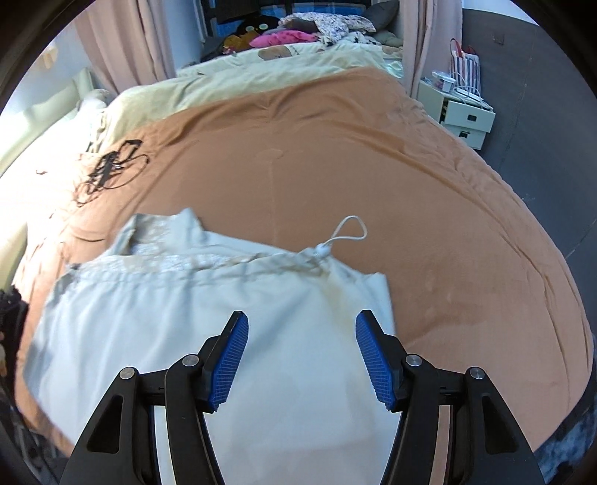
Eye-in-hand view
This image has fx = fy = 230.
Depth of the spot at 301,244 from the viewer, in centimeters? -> 32.0 centimeters
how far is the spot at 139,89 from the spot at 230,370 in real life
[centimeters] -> 130.9 centimeters
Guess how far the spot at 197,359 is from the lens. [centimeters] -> 7.3 centimeters
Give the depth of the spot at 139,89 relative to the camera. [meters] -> 0.696 meters
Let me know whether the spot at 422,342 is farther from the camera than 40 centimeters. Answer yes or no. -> no
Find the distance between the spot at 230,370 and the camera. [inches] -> 3.3 inches
